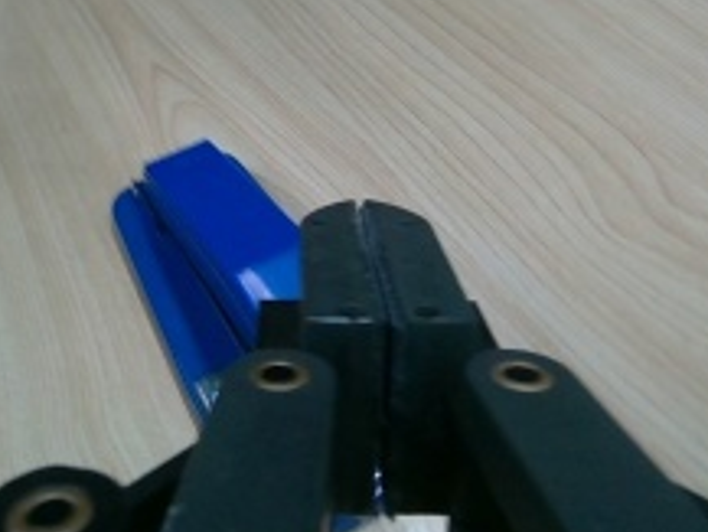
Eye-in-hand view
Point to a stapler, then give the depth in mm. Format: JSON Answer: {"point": [213, 256], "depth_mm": 171}
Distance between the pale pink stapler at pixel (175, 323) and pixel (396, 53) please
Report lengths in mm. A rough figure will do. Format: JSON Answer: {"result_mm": null}
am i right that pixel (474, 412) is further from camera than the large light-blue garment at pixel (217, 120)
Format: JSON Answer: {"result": null}
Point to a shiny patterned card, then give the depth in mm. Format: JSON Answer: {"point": null, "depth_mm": null}
